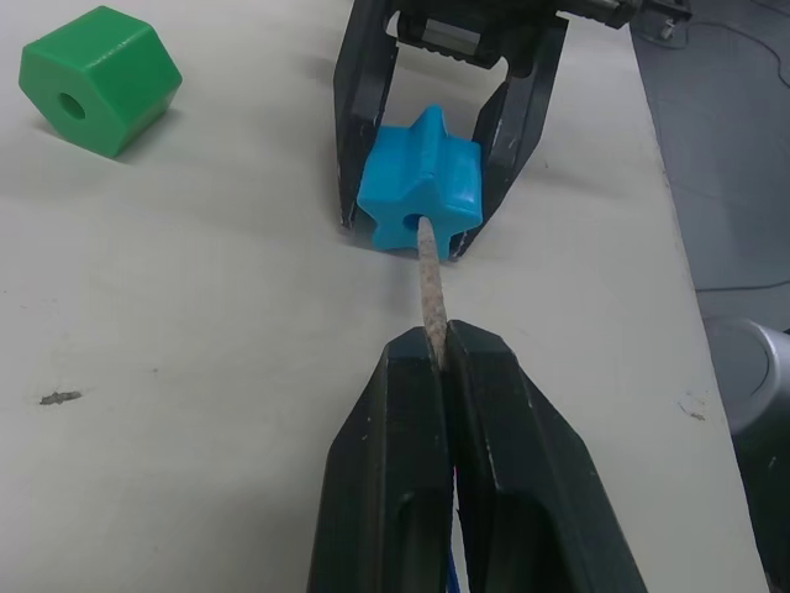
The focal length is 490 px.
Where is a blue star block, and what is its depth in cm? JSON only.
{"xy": [419, 183], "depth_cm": 12.0}
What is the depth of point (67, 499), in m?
0.10
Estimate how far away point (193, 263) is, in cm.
13.3
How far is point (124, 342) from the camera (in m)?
0.12
